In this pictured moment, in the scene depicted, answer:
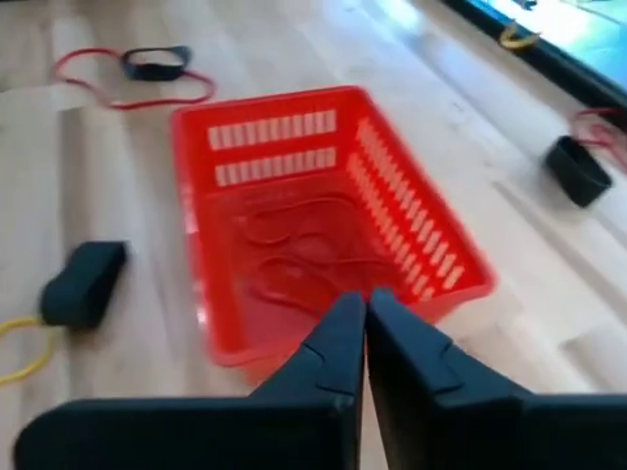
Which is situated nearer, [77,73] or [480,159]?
[480,159]

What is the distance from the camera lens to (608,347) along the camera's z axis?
20.8 cm

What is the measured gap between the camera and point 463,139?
0.318 metres

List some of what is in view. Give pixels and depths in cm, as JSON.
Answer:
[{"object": "red basket", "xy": [320, 214], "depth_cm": 25.9}]

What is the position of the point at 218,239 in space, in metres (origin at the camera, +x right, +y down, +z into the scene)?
(-0.054, 0.003, 0.243)

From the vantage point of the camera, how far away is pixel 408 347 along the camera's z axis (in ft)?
0.232

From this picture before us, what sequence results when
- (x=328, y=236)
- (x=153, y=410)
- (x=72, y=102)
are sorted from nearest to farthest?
(x=153, y=410)
(x=328, y=236)
(x=72, y=102)

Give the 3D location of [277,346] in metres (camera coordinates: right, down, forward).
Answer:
(-0.012, 0.038, 0.146)

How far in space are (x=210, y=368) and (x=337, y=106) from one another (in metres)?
0.164

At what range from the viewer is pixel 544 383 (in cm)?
19.6

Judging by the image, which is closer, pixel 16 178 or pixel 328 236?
pixel 328 236

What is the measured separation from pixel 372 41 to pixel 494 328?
1.039 ft

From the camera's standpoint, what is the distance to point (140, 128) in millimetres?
314

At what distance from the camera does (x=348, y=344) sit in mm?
73

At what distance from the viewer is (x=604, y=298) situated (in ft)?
0.747

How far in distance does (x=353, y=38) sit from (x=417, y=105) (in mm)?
125

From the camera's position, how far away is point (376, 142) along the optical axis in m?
0.241

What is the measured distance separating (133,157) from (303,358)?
26.5 cm
